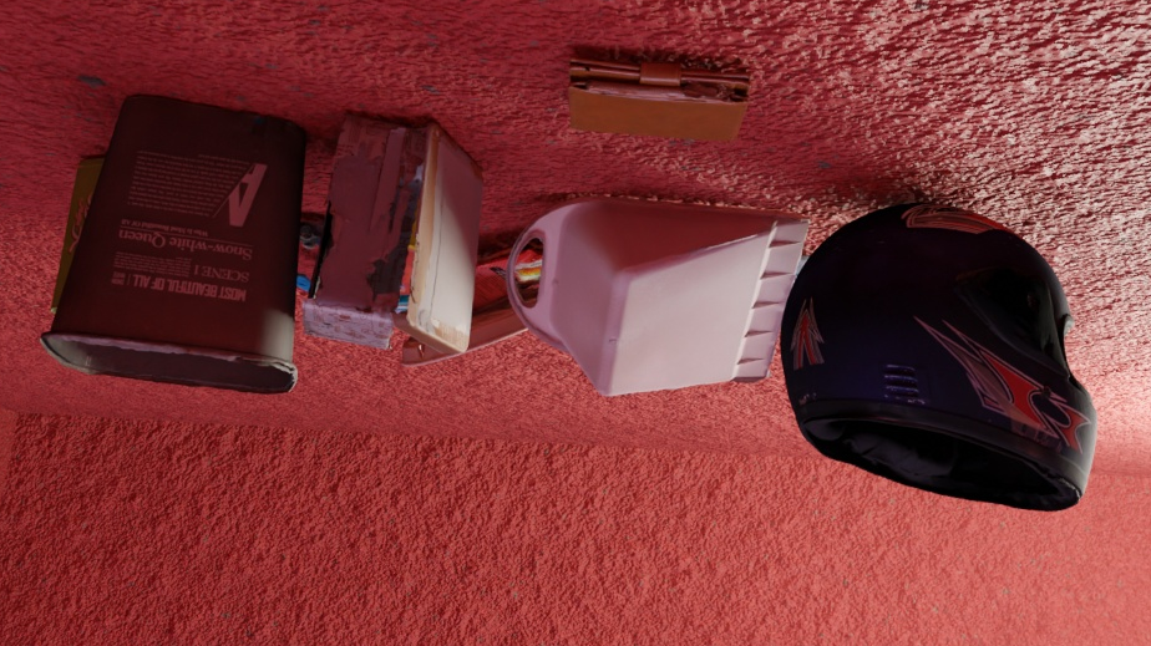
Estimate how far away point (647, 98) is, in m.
0.832
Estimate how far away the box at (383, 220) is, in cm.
98.5
